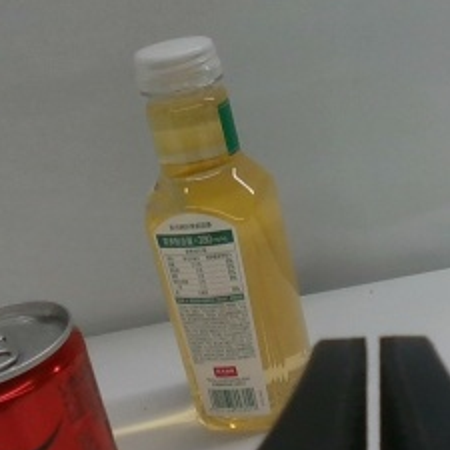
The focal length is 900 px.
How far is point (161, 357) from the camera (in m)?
0.57
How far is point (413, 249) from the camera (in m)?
0.63
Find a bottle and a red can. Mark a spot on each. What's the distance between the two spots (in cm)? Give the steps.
Bottle: pixel (215, 219), depth ~ 43.1 cm
Red can: pixel (7, 399), depth ~ 30.7 cm
Difference in the image plane ~ 7.6 cm
Depth difference = 43.1 - 30.7 = 12.4 cm
Straight-line distance = sqrt(difference in the image plane**2 + depth difference**2) = sqrt(7.6**2 + 12.4**2) = 14.5 cm
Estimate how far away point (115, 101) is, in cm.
57.3
